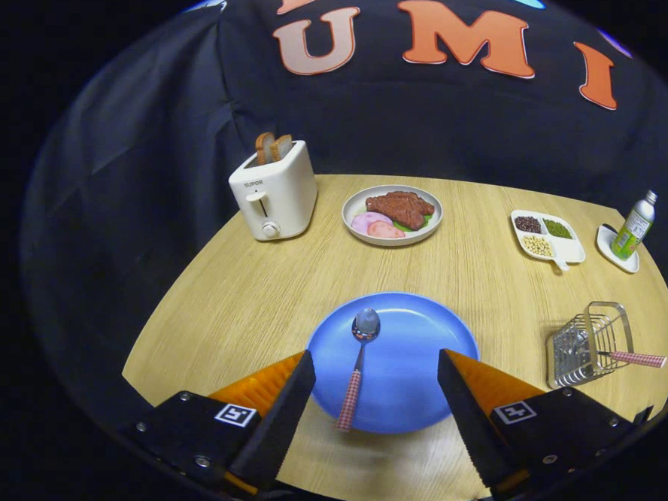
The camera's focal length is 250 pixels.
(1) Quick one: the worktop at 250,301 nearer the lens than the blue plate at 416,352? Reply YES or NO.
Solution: NO.
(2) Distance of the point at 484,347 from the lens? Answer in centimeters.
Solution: Around 24.1 centimeters.
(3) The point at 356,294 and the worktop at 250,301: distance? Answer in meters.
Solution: I'd say 0.175 meters.
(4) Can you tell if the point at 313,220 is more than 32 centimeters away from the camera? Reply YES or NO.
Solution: YES.
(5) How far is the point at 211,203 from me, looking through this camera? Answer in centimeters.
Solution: The depth is 84.9 centimeters.
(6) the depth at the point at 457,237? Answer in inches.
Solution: 15.9 inches or so.
